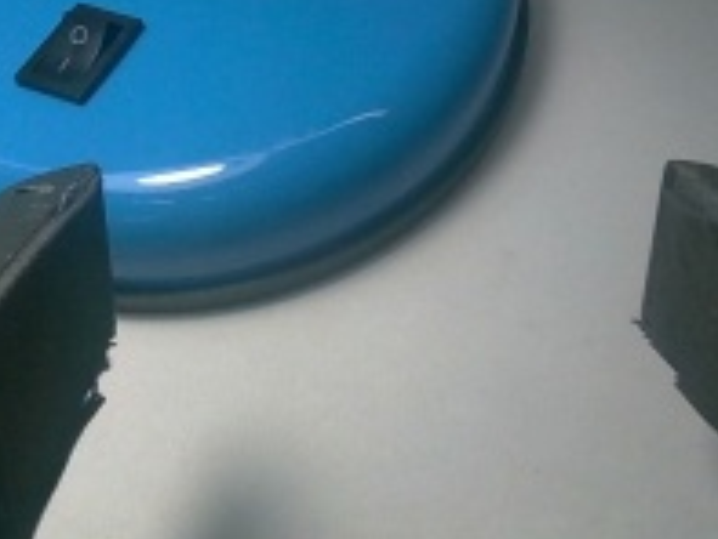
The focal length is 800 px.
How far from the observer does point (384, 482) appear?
125 millimetres

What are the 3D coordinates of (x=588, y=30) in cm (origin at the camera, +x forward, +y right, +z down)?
(16.8, 4.9, -5.1)

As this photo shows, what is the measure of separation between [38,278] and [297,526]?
0.213ft

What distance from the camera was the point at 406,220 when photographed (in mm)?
145

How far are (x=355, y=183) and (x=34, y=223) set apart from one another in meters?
0.064

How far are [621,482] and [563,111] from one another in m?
0.073

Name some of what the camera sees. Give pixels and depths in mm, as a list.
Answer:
- small black rocker switch (82,52): 138 mm

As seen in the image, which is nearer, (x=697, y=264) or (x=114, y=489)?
(x=697, y=264)

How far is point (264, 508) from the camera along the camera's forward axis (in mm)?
124

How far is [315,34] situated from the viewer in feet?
0.460

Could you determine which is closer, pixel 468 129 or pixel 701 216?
pixel 701 216

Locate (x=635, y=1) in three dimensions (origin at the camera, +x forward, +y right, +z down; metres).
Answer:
(0.172, 0.060, -0.059)

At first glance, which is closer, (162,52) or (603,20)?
(162,52)

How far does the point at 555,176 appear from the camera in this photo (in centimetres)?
15.1

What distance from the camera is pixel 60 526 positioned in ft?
0.406

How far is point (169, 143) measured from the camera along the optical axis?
0.131 meters

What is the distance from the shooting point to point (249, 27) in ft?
0.464

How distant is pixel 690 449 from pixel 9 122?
0.124 meters
